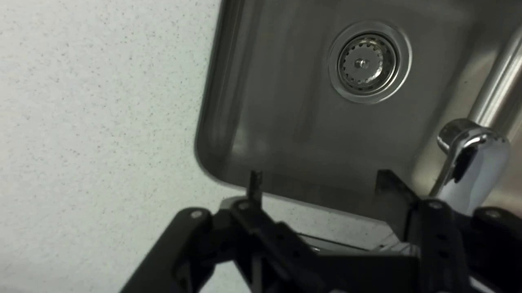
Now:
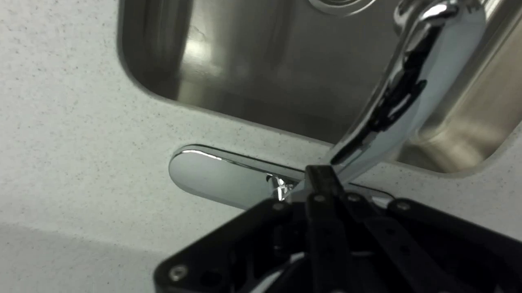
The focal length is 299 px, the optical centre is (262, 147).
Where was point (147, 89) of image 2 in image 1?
[214, 177]
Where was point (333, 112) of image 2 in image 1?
[368, 186]
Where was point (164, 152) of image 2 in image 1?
hidden
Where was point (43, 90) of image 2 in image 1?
[130, 181]
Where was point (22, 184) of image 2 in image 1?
[95, 263]
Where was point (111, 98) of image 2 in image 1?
[184, 185]
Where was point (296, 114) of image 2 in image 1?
[336, 190]
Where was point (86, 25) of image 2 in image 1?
[172, 129]
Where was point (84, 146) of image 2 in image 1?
[155, 227]
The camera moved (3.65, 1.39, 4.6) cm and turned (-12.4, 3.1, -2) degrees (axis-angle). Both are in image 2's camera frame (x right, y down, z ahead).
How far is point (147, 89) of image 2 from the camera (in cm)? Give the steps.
Match in image 1: (214, 177)
Lens distortion: small
With the camera's turn undone = (214, 177) rotated by (12.4, -3.1, 2) degrees = (197, 110)
Parallax in x = 197 - 147 = 50 px
Pixels from centre = 197 - 262 = -65 px
Depth = (focal length × move right - pixels from centre × move ahead) / parallax = (299 × 3.65 - (-65) × 4.6) / 50 = (1091.35 - (-299)) / 50 = 1390.35 / 50 = 27.8 cm
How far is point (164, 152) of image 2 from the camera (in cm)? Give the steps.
Match in image 1: hidden, so can't triangulate
Depth by eye ≈ 30.8 cm
